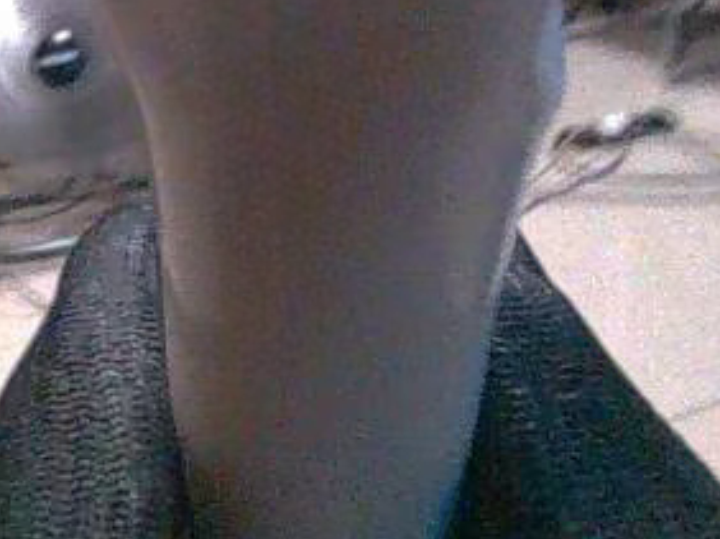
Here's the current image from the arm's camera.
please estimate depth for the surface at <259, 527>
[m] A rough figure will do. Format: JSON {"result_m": 0.06}
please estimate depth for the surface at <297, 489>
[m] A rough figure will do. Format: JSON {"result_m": 0.06}
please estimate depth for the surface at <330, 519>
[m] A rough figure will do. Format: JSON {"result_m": 0.06}
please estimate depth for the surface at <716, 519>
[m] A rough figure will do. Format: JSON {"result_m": 0.07}
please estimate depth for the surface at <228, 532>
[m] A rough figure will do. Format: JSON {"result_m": 0.06}
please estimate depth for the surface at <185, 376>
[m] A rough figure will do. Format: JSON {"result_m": 0.06}
